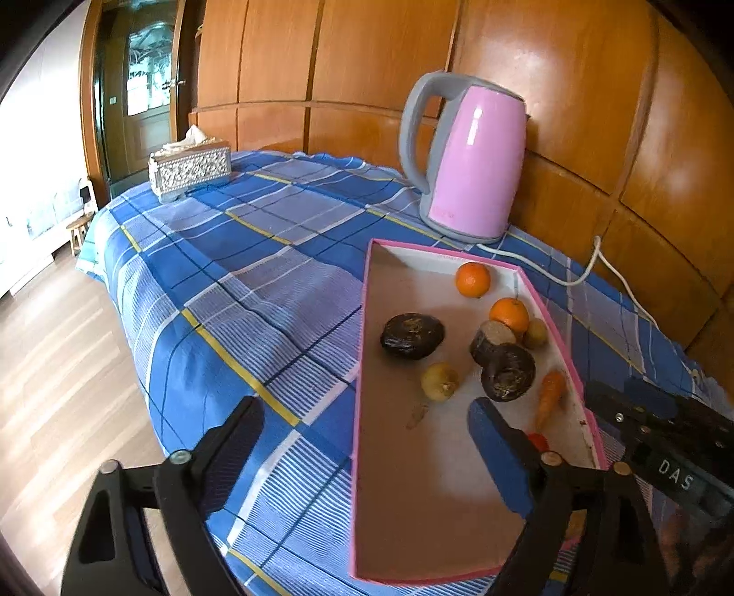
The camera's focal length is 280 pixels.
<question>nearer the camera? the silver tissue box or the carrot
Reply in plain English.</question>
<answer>Checking the silver tissue box against the carrot, the one with less depth is the carrot.</answer>
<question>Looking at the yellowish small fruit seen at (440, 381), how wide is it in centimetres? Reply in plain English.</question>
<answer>The yellowish small fruit seen at (440, 381) is roughly 2.7 centimetres across.</answer>
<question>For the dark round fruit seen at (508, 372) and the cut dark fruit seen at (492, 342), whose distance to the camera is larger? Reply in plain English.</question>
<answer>Ranking the dark round fruit seen at (508, 372) and the cut dark fruit seen at (492, 342) by depth, the farther comes out as the cut dark fruit.</answer>
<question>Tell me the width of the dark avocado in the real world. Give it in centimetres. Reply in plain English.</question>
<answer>The true width of the dark avocado is 4.6 centimetres.</answer>
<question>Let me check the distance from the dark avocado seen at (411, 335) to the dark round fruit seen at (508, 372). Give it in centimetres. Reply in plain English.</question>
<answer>The estimated distance from the dark round fruit seen at (508, 372) to the dark avocado is 7.6 centimetres.</answer>
